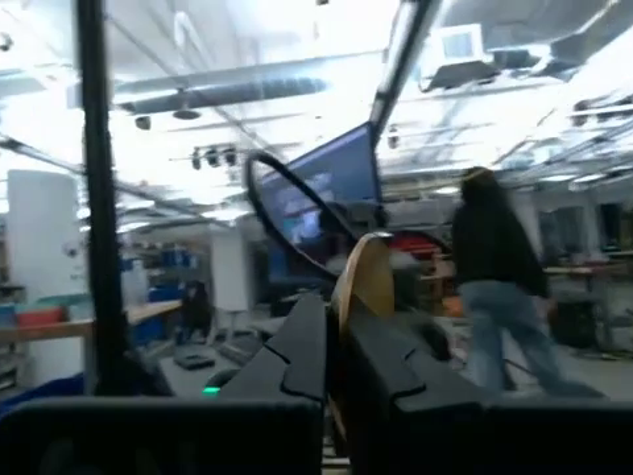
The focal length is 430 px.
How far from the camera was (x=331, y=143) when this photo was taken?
1176 mm

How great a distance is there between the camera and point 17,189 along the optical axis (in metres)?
3.52

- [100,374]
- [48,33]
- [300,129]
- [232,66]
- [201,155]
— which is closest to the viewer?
[100,374]

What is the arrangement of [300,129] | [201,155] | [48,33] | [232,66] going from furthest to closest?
[201,155] > [300,129] > [232,66] > [48,33]

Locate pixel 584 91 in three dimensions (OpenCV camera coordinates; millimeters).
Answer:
(2394, -1305, 3942)

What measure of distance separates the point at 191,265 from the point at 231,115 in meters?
1.65

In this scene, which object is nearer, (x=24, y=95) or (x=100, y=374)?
(x=100, y=374)

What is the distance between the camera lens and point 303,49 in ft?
10.22

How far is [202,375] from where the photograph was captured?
3.667 ft

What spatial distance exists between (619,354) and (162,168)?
4.77m

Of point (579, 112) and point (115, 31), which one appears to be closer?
point (115, 31)

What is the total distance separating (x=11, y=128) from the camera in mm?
3676

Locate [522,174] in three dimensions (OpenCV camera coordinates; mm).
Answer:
(2323, -708, 4956)

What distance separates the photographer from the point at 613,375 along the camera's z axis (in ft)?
11.27

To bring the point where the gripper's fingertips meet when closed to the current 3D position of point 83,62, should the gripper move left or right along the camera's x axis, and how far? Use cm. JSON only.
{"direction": "left", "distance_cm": 34.7}

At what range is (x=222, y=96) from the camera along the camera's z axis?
3.55 meters

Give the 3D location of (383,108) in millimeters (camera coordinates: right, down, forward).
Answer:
(481, -940, 3151)

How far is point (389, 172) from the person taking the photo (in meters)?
4.89

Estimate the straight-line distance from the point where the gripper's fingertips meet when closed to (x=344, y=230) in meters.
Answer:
0.37

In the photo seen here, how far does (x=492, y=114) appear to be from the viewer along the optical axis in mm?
4229

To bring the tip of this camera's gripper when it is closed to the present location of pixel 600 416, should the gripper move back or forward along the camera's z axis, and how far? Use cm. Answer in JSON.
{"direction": "back", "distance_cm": 7.3}

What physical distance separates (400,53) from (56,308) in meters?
2.19

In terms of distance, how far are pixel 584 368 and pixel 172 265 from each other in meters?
3.96

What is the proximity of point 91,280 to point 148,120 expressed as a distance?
3.78 meters

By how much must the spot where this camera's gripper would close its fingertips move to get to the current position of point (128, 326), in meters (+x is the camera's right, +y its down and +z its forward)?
(-0.277, 0.111, 0.491)

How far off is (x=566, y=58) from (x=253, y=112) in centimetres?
264.2

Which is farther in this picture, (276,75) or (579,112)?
(579,112)
